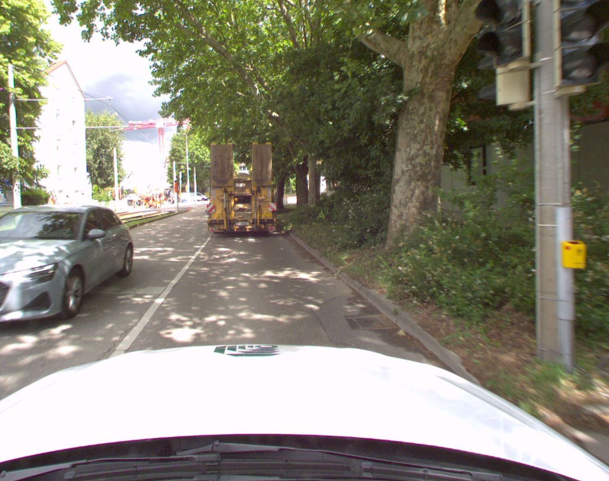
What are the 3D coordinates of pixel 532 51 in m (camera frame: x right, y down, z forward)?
(1.82, -1.53, 3.38)

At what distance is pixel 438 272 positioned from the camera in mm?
4704

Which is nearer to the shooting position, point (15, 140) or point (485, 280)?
point (485, 280)

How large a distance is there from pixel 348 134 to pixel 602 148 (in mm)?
7412

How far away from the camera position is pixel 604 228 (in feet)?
13.2

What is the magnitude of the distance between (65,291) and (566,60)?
562cm

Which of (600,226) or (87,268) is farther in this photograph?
(87,268)

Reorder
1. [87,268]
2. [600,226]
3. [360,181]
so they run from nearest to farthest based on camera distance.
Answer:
[600,226], [87,268], [360,181]

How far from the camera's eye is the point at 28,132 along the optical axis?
24.1 m

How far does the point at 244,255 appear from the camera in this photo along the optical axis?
10.1 m

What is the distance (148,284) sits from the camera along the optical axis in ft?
21.6

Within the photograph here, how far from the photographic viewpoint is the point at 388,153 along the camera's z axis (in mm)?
8080

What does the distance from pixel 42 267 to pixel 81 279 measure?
591mm

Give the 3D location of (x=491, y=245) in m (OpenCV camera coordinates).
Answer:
(2.17, 0.03, 5.12)

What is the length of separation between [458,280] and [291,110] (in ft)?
22.1

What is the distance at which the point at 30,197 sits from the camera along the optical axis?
28.9 meters

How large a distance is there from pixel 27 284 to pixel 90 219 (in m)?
2.33

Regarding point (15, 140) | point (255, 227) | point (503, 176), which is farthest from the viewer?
point (15, 140)

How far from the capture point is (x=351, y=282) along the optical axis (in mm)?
6783

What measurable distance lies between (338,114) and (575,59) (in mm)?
5091

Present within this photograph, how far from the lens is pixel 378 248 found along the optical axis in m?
7.23

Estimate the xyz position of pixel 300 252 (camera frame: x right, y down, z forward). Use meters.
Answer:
(-0.18, 0.30, 10.57)

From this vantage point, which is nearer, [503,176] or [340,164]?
[340,164]
